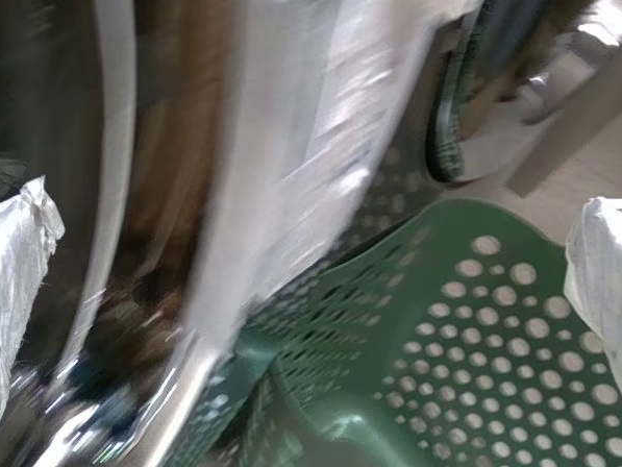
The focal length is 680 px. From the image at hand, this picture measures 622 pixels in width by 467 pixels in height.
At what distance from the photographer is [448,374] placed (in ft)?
2.132

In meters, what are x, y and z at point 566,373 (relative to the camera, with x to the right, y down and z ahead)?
(0.209, 0.117, 0.575)

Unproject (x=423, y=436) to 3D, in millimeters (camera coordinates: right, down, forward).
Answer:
(111, 205, 689)

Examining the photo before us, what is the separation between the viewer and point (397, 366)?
68.1cm

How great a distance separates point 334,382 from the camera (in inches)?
27.54

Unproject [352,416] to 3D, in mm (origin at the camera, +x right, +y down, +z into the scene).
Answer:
(42, 193, 714)

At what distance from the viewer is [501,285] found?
1.943 feet

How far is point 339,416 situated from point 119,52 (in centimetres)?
55.2

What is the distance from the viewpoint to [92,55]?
230 mm

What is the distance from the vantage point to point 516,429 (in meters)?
0.619

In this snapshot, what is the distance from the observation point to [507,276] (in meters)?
0.585

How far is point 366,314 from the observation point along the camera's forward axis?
0.638m

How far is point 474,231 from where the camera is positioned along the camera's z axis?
587 millimetres
